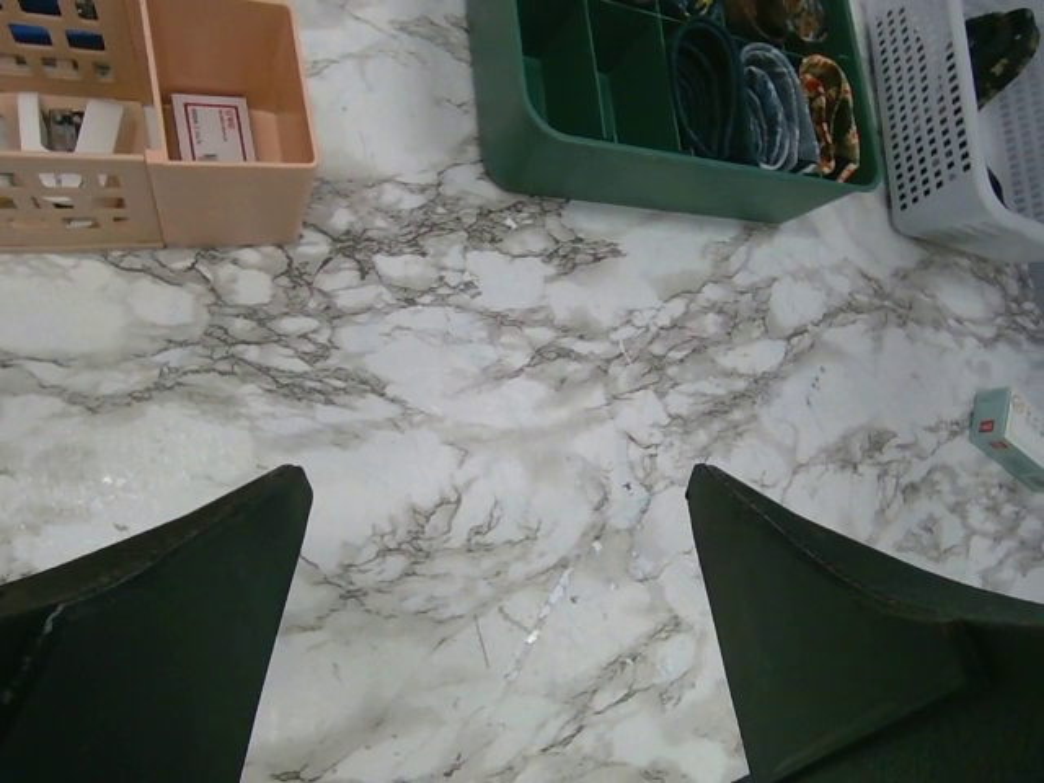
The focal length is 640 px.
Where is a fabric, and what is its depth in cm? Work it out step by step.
Pixel: (827, 90)
Endpoints: (820, 55), (845, 180)
Span in pixels = sqrt((845 - 820)^2 + (180 - 55)^2) = 127 px
True span: about 10.0 cm
Distance from the camera = focal length * true span / span in pixels = 640 * 10.0 / 127 = 50.4 cm
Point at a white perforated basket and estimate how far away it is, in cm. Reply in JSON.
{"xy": [943, 142], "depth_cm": 54.7}
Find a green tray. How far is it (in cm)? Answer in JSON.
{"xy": [578, 123], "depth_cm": 42.2}
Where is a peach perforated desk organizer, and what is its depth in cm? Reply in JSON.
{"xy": [142, 196], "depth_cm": 28.7}
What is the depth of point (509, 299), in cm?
42.3
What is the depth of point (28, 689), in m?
0.066
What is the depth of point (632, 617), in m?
0.422
